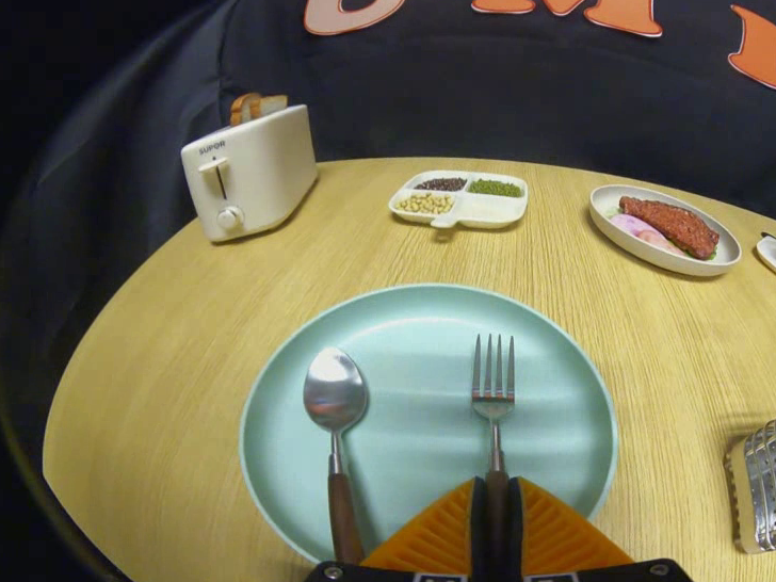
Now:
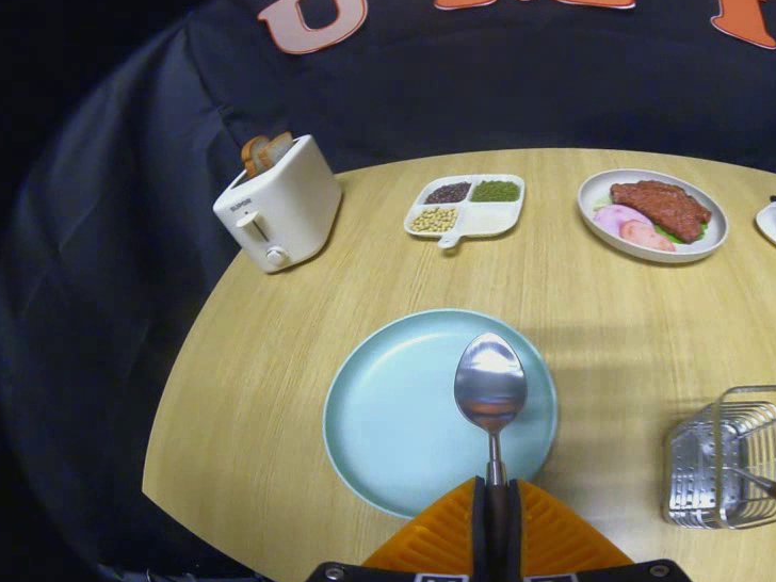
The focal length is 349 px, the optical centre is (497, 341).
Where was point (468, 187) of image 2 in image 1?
[464, 182]
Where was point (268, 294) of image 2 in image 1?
[206, 266]
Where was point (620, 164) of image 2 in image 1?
[624, 183]
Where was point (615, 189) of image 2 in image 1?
[625, 201]
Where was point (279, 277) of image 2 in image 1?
[225, 249]
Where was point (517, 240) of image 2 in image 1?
[521, 236]
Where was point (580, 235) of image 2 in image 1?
[591, 238]
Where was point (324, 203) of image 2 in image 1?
[298, 176]
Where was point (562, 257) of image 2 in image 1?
[574, 256]
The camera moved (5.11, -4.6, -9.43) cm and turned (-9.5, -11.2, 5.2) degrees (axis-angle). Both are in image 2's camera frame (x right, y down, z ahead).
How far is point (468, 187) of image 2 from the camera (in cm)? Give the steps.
Match in image 1: (464, 182)
Lens distortion: too large to triangulate
Depth ≈ 47.7 cm
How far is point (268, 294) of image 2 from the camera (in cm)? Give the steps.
Match in image 1: (206, 266)
Lens distortion: too large to triangulate
Depth ≈ 42.7 cm
